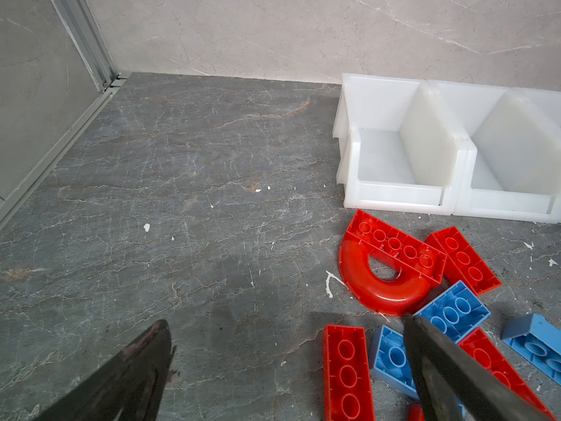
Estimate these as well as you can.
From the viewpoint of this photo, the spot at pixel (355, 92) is 333 mm away.
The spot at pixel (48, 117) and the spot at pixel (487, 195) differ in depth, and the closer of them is the spot at pixel (487, 195).
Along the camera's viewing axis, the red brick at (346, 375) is 182 mm out.
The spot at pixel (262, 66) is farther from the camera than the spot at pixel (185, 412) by 294 mm.
